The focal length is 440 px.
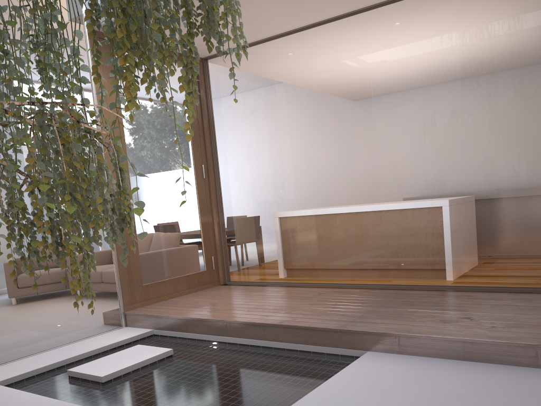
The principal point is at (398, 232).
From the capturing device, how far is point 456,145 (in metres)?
3.60

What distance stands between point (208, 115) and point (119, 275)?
1894mm

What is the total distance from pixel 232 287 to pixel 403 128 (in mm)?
2484

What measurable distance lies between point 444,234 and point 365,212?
2.58ft

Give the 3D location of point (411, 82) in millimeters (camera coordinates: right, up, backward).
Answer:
(108, 1261, -3716)

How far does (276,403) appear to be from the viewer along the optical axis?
7.64ft

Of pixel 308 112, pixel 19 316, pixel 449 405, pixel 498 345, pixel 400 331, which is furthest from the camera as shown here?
pixel 308 112

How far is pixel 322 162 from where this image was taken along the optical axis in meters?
4.21

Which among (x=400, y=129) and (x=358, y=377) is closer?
(x=358, y=377)

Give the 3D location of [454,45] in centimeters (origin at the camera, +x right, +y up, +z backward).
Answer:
(44, 149, -352)

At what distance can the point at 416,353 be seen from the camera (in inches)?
106

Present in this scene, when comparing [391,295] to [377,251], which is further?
[377,251]

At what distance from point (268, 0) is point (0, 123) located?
7.95ft

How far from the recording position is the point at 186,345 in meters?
3.45

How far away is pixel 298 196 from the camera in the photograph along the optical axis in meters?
4.39

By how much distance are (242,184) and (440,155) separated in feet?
7.40

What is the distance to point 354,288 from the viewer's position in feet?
13.9

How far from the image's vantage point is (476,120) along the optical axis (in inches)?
138

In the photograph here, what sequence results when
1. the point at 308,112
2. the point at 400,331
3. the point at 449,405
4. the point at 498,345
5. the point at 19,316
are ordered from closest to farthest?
the point at 449,405
the point at 498,345
the point at 400,331
the point at 19,316
the point at 308,112

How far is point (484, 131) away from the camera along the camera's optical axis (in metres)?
3.49

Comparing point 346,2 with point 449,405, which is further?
point 346,2

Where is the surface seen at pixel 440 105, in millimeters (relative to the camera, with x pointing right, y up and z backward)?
(346, 1037, -3626)

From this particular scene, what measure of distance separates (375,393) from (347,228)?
214 centimetres
